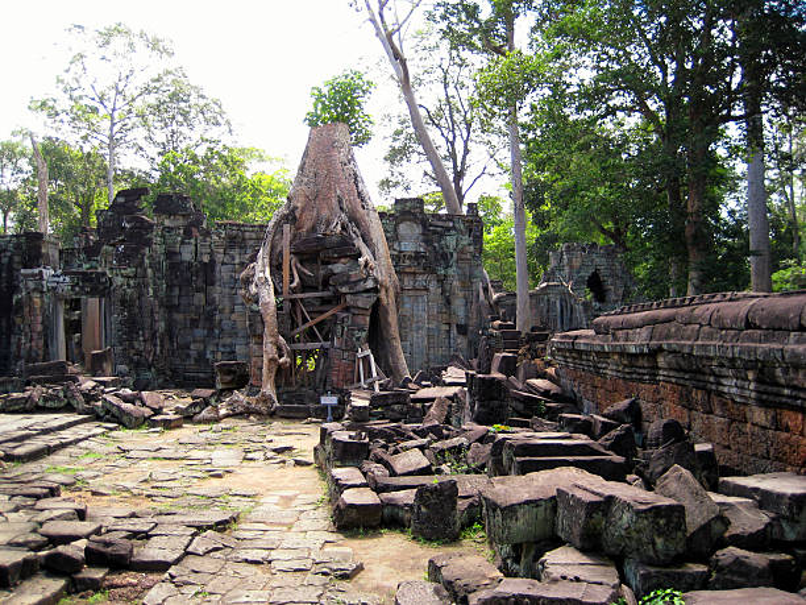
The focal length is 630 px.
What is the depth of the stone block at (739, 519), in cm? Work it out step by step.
Edges: (708, 492), (768, 546)
Real span ≈ 41.0 cm
Span in the image = √((768 − 708)² + (546 − 492)²) = 81 px
Distance = focal length × real span / span in the image = 630 × 41.0 / 81 = 318.9 cm
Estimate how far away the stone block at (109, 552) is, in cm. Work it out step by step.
Edges: (84, 550), (133, 553)
Real span ≈ 34.3 cm
Span in the image = √((133 − 84)² + (553 − 550)²) = 49 px
Distance = focal length × real span / span in the image = 630 × 34.3 / 49 = 441.0 cm
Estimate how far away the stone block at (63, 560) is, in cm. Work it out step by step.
Edges: (41, 560), (85, 560)
Real span ≈ 29.6 cm
Span in the image = 85 − 41 = 44 px
Distance = focal length × real span / span in the image = 630 × 29.6 / 44 = 423.8 cm
